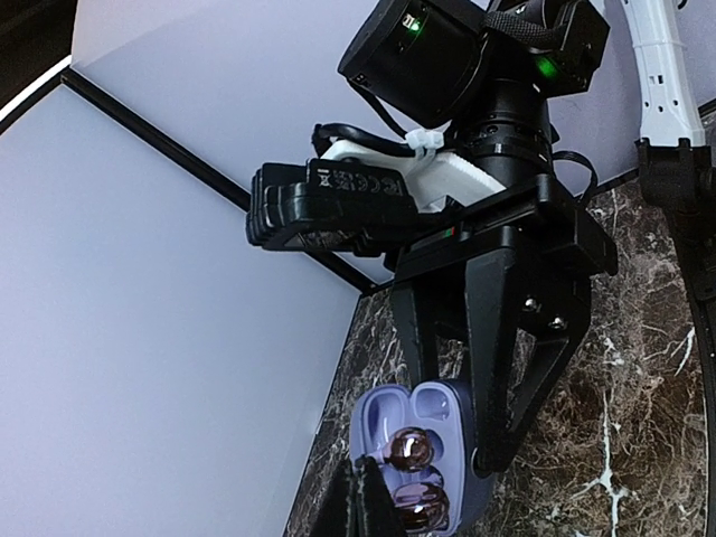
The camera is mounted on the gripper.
How far does the spot at (130, 129) lie from the point of view of this shot in centimeters? Roughly 76.0 centimetres.
Give the 3D distance separating the spot at (135, 300) and the spot at (523, 397). Answer in centimeters. Roughly 72.6 centimetres.
Give me the difference in range between the spot at (490, 132) and the spot at (523, 397), the first being farther. Answer in centimeters. Roughly 3.5 centimetres.
Measure the straight-line distance from the spot at (347, 314) to the spot at (490, 132). Answer in centimeters. Roughly 82.4 centimetres.
